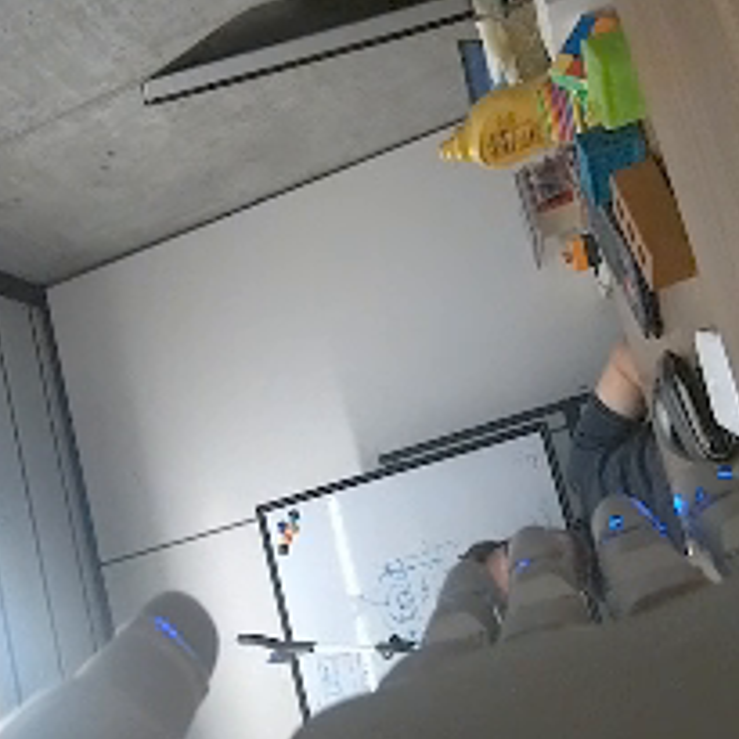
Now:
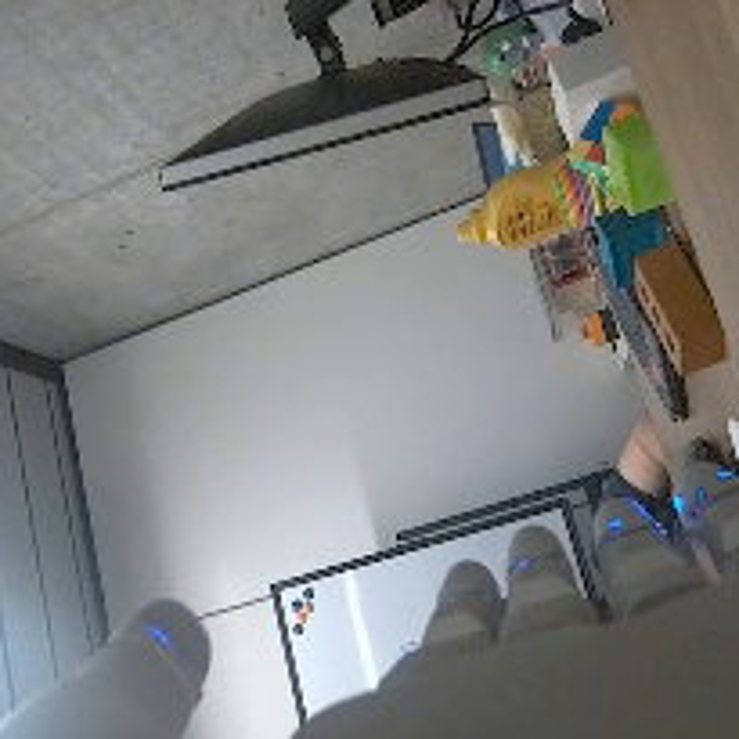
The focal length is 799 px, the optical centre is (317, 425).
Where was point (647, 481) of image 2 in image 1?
[622, 404]
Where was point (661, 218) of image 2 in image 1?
[638, 135]
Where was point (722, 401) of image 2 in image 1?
[691, 316]
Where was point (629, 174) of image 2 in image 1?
[606, 89]
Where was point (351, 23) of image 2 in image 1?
out of view
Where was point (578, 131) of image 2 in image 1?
[559, 45]
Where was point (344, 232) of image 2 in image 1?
[329, 155]
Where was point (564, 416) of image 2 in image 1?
[545, 341]
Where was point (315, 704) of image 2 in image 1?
[300, 620]
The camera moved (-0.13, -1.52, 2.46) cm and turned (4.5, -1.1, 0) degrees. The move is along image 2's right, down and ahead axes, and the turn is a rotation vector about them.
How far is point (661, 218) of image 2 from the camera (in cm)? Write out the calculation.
In image 1: (638, 135)
Lens distortion: small, but non-square pixels can throw off triangulation
Estimated depth ≈ 75.6 cm
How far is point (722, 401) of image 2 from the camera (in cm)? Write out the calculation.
In image 1: (691, 316)
Lens distortion: small, but non-square pixels can throw off triangulation
Estimated depth ≈ 72.1 cm
